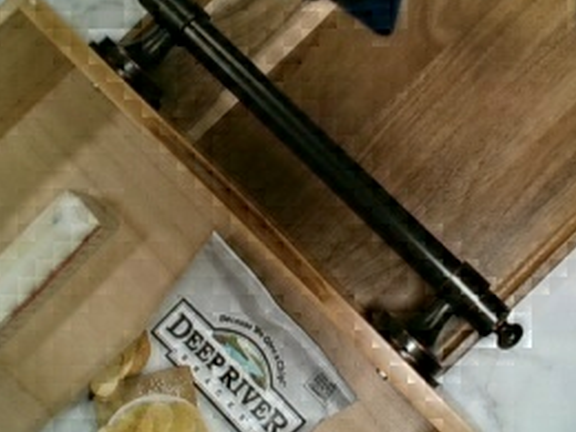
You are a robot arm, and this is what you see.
Find a small pale block and give the pixel.
Answer:
(9, 273)
the spot at pixel (448, 156) further than 66 cm from cam
Answer:
nope
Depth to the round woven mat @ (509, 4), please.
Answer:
I don't see any round woven mat in this image.
Camera distance of the spot at pixel (475, 408)?
Answer:
about 43.0 cm
